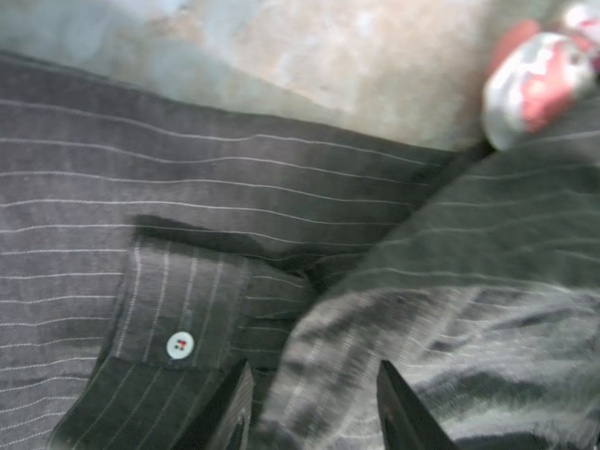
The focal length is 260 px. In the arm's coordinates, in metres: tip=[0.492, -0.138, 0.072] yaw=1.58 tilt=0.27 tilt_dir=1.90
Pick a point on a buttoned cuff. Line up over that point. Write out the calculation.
Buttoned cuff: pixel (180, 346)
Going straight down, the gripper lands at: (285, 281)
Error right in the picture ≈ -0.056 m
Error up in the picture ≈ -0.025 m
Picture right, in the arm's axes = (cos(yaw), sin(yaw)) = (cos(1.58), sin(1.58)) = (-0.009, 1.000)
Picture up, in the arm's axes = (-sin(yaw), cos(yaw)) = (-1.000, -0.009)
Move = error right * picture right + error up * picture up = -0.056 * (-0.009, 1.000) + (-0.025) * (-1.000, -0.009) = (0.026, -0.056) m
New position = tip + move = (0.492, -0.138) + (0.026, -0.056) = (0.518, -0.194) m
Distance to move = sqrt(0.026^2 + (-0.056)^2) = 0.062 m
Lined up already (within 0.02 m)? 0.062 >= 0.02, so no
